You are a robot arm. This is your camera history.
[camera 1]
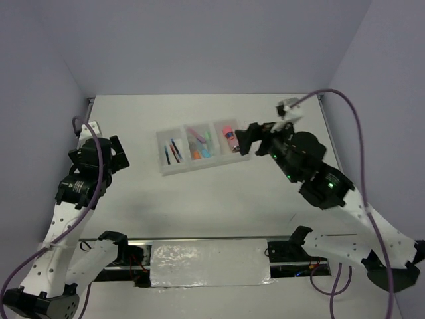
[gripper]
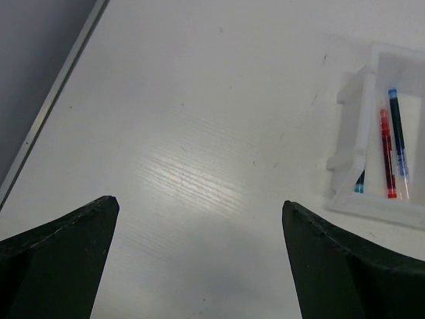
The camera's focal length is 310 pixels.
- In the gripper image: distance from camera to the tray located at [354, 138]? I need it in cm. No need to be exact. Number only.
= 32
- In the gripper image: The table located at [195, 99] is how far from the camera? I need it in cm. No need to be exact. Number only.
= 39
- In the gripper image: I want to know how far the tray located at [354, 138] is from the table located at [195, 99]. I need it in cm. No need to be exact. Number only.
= 19
